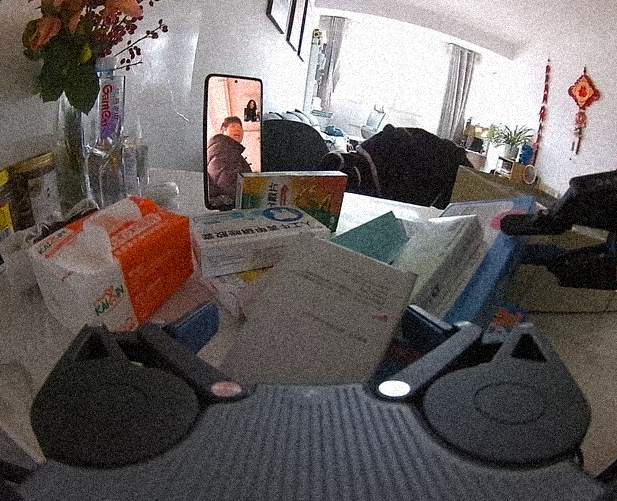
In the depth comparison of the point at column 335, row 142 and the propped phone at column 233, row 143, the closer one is the propped phone at column 233, row 143.
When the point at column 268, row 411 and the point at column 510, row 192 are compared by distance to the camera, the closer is the point at column 268, row 411.
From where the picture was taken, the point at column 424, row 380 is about 6.1 centimetres away.
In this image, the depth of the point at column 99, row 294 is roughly 14.6 centimetres.
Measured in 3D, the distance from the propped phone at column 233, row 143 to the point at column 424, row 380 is 31.7 centimetres.
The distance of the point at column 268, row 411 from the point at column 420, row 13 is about 434.8 centimetres.
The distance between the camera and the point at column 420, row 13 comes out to 276.0 centimetres.
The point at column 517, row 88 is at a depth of 281.2 centimetres.
